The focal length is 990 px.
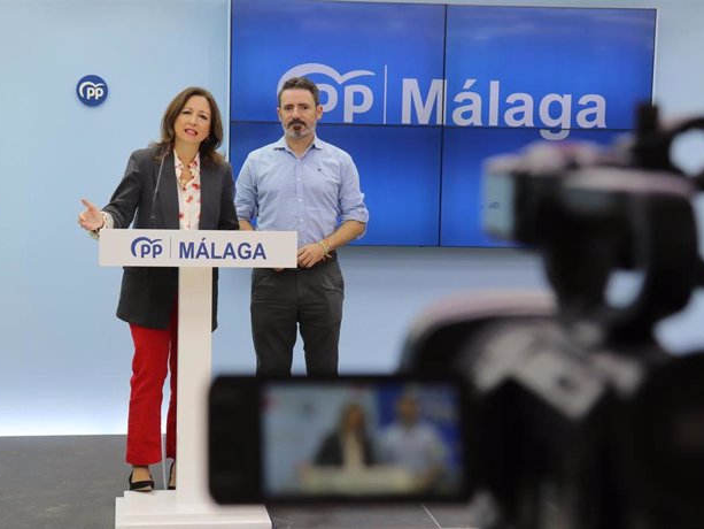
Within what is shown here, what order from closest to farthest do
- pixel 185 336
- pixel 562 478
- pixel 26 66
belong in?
1. pixel 562 478
2. pixel 185 336
3. pixel 26 66

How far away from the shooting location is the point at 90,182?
4551 millimetres

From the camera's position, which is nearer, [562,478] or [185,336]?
[562,478]

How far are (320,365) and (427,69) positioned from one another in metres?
1.59

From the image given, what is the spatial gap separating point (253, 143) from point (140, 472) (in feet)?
5.27

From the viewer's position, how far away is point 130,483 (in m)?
3.57

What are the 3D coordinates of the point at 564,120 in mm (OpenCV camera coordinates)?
(1003, -680, 4666)

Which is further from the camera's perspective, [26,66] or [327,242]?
[26,66]

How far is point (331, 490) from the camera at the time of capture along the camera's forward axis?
548 mm

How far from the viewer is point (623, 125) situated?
15.4 ft

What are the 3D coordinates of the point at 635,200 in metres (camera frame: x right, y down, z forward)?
(0.15, -0.03, 0.51)

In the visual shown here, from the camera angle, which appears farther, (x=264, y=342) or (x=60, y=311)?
(x=60, y=311)

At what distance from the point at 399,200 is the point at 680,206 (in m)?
4.09

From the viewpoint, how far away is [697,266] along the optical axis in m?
0.53

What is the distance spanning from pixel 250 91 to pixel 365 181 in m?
0.66

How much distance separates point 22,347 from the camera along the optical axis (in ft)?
15.3

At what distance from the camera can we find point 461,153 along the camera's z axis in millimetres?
4619

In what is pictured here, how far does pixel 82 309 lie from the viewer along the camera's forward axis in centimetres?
462

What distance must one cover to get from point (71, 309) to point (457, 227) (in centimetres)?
185

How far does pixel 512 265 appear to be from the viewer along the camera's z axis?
4832 millimetres

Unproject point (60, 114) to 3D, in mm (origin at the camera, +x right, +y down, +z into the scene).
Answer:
(-1341, -689, 4522)

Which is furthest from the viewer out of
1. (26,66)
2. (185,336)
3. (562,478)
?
(26,66)

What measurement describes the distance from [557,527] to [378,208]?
13.3 ft
